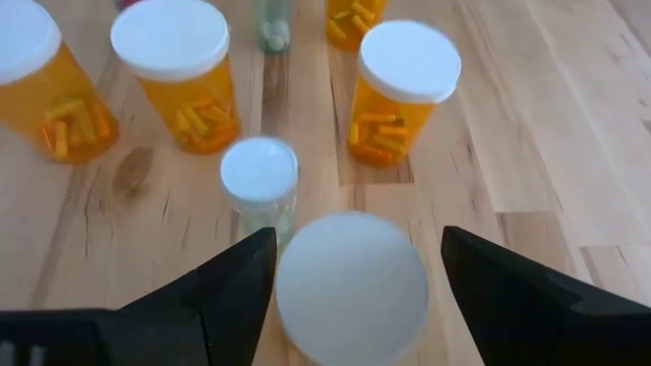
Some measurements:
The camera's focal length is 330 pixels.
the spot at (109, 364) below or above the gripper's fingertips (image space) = below
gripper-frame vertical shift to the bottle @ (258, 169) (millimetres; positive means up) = 21
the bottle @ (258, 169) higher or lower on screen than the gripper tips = higher
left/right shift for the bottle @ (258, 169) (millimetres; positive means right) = -36
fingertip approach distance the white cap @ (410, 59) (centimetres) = 5.6
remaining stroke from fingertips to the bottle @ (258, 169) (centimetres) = 1.2
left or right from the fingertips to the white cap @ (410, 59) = right
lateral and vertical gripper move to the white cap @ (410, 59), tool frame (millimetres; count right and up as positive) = 22, 56
